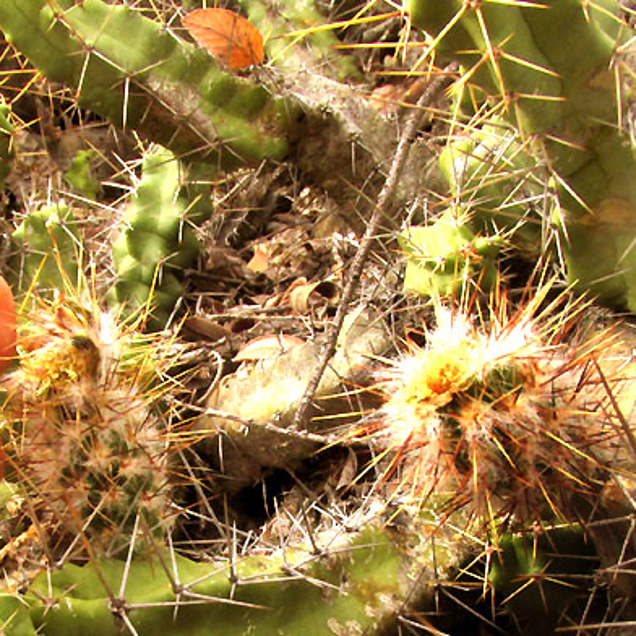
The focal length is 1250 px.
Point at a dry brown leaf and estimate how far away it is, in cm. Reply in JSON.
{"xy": [266, 348], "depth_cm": 25.2}
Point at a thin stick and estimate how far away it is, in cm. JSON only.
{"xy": [367, 244], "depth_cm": 20.4}
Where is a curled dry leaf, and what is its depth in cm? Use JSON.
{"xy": [226, 38], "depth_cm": 24.0}
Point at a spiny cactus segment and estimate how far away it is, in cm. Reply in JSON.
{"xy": [492, 417], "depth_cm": 15.2}
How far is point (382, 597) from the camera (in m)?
0.187
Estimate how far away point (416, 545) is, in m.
0.189
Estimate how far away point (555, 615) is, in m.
0.188
